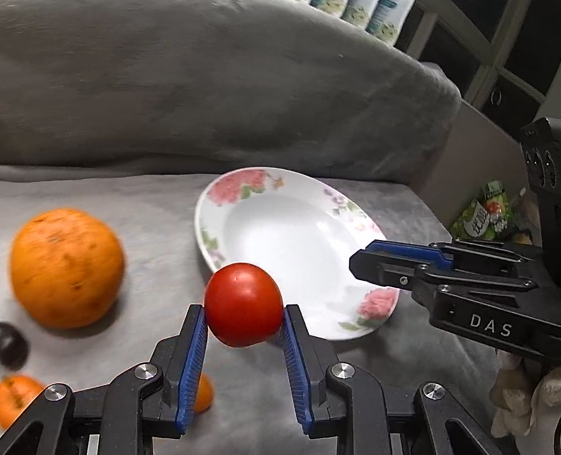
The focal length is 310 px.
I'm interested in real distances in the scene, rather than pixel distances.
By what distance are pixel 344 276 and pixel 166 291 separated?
14.9 centimetres

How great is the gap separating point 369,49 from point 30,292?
35.9 centimetres

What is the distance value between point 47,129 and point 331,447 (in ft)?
1.040

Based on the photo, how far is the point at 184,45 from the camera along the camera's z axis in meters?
0.197

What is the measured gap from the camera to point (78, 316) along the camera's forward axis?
129 millimetres

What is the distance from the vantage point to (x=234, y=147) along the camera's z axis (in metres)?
0.297

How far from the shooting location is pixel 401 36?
3.710 feet

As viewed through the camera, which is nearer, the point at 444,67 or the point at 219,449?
the point at 219,449

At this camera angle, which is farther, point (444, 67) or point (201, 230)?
point (444, 67)

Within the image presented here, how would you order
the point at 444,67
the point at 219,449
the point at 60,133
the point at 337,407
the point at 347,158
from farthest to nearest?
the point at 444,67 > the point at 347,158 > the point at 60,133 > the point at 219,449 > the point at 337,407

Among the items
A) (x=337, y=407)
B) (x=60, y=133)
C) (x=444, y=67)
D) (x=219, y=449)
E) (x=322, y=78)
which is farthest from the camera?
(x=444, y=67)

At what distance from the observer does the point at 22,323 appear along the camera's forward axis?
5.11 inches

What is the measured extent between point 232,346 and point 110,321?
4.01 inches

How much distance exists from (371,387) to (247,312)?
0.050m

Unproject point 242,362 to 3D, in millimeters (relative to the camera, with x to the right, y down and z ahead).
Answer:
(-23, 85, 176)

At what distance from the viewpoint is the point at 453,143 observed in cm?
48.5

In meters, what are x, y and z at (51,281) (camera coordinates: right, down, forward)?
(-0.113, 0.027, 0.118)

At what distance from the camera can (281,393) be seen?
0.169 metres

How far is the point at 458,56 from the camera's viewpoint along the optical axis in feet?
4.263

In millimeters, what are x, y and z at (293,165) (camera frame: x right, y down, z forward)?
(16, -73, 352)

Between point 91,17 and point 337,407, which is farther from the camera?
point 91,17

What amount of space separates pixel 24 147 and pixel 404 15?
594 millimetres

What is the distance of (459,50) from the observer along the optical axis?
50.07 inches
